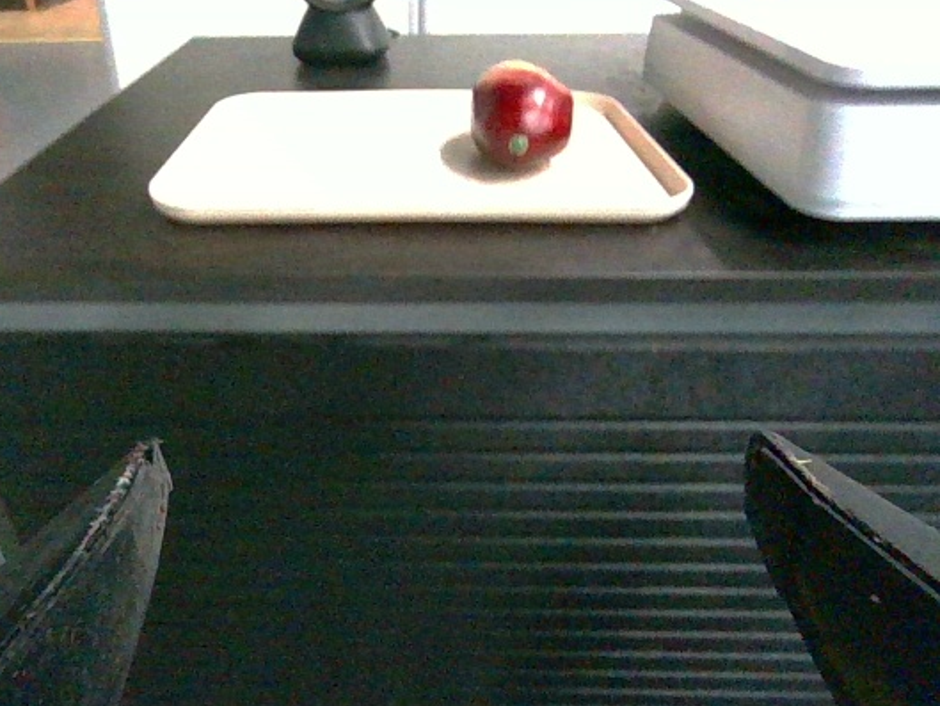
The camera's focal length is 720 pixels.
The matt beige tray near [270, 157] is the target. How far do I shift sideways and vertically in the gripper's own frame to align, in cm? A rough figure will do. It's 8 cm to the left and 9 cm down in the gripper's frame.
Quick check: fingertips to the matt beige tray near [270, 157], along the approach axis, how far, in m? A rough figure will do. Close to 0.38 m.
